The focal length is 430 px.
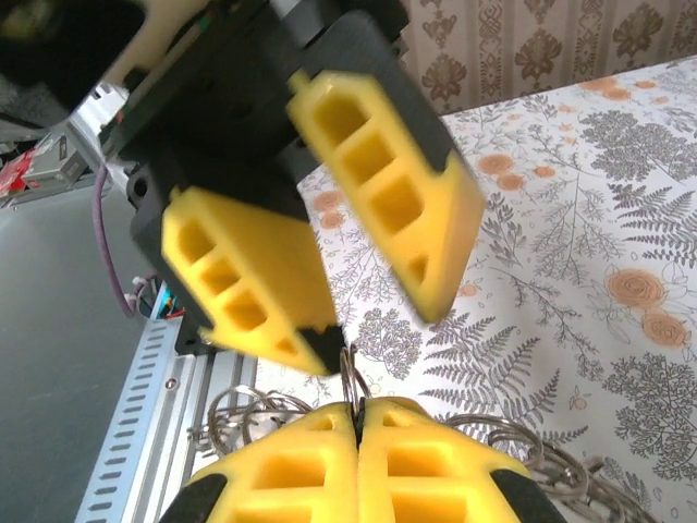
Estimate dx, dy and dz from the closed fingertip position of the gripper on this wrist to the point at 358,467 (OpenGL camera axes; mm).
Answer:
(0, 4, 28)

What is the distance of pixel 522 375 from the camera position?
1.019ft

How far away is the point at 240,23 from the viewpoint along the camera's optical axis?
0.329 feet

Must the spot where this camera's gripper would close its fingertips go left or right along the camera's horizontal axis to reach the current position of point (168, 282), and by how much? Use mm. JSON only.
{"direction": "left", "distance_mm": 53}

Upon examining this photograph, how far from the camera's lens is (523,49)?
24.69 inches

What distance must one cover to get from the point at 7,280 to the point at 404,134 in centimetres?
68.0

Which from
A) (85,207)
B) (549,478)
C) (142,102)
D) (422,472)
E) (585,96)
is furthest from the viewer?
(85,207)

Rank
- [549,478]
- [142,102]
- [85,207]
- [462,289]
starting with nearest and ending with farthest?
[142,102] → [549,478] → [462,289] → [85,207]

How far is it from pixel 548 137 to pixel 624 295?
0.248 meters

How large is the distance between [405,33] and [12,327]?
636 mm

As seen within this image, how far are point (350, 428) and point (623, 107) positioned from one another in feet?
1.958

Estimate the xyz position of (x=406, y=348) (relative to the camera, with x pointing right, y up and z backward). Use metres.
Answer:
(0.045, -0.071, -0.350)

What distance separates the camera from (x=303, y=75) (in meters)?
0.097

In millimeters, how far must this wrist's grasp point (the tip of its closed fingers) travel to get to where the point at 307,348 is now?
25

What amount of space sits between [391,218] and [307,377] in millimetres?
277

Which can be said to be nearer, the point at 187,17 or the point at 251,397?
the point at 187,17

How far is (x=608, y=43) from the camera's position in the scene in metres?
0.627

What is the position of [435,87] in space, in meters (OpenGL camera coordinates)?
(0.130, 0.270, -0.660)

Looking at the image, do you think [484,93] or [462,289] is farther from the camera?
[484,93]

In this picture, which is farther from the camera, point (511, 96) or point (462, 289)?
point (511, 96)

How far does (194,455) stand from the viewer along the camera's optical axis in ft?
1.076

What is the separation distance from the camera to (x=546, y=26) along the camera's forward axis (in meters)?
0.608

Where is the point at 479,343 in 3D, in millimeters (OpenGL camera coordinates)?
(102, -65, -337)

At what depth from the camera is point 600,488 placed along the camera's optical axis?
25.0cm

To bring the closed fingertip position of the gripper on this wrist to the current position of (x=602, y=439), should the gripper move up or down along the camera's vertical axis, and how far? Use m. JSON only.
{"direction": "down", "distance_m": 0.078}

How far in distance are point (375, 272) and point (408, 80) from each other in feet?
1.088

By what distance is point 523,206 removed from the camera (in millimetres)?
436
